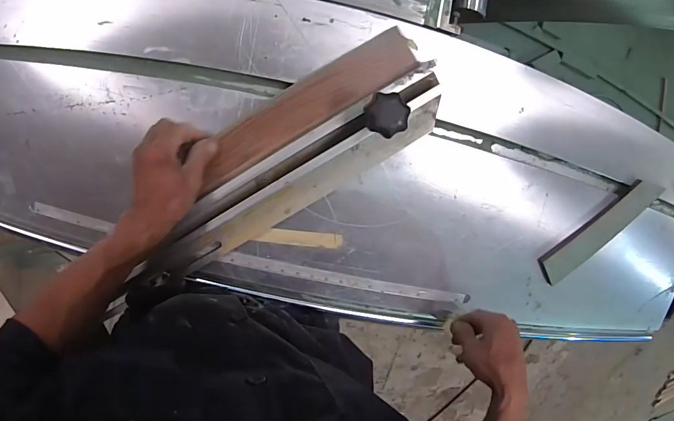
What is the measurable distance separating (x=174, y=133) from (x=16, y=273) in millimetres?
1487

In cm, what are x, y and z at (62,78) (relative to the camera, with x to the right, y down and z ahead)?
(-36.9, -17.9, 42.4)

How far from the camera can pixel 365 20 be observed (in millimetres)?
451

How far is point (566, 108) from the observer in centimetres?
50.6

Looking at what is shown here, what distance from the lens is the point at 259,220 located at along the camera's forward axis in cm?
49.8

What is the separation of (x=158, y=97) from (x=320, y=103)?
0.203 meters

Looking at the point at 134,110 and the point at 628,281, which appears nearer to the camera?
the point at 134,110

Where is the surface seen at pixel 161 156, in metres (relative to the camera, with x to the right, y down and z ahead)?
(-0.186, -0.057, 0.393)

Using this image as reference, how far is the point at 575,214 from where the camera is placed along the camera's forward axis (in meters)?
0.560

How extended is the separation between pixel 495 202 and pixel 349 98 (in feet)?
0.826

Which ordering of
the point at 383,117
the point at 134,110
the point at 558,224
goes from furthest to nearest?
the point at 558,224, the point at 134,110, the point at 383,117

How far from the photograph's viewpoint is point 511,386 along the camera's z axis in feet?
1.367

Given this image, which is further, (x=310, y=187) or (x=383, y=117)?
(x=310, y=187)

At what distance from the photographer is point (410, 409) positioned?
1759mm

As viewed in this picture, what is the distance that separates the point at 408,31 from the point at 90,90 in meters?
0.422

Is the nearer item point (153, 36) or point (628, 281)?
point (153, 36)

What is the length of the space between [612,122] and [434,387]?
1.563 m

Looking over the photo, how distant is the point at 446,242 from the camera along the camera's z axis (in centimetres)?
53.3

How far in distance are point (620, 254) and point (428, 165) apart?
407 millimetres

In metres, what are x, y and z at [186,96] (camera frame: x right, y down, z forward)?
(-0.183, -0.140, 0.450)

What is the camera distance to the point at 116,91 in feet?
1.442

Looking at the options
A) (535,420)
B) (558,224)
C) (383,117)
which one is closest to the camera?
(383,117)

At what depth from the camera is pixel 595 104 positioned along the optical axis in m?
0.501
